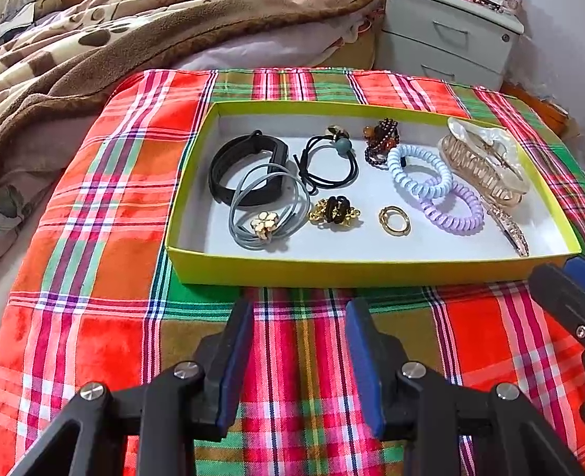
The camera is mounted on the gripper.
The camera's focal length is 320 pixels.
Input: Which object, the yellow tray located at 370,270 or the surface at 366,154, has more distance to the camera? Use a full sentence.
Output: Between the yellow tray located at 370,270 and the surface at 366,154, the greater distance from the camera belongs to the surface at 366,154.
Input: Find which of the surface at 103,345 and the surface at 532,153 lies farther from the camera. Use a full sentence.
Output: Of the surface at 103,345 and the surface at 532,153, the camera is farther from the surface at 532,153.
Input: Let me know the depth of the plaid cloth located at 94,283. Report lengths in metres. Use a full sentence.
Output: The plaid cloth located at 94,283 sits 0.171 meters from the camera.
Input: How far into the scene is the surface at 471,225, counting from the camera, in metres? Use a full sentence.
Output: Looking through the camera, the surface at 471,225 is about 0.204 meters away.
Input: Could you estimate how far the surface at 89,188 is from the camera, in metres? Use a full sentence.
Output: The camera sees the surface at 89,188 at a depth of 0.216 meters.
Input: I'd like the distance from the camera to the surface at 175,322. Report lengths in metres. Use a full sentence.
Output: The camera sees the surface at 175,322 at a depth of 0.162 meters.
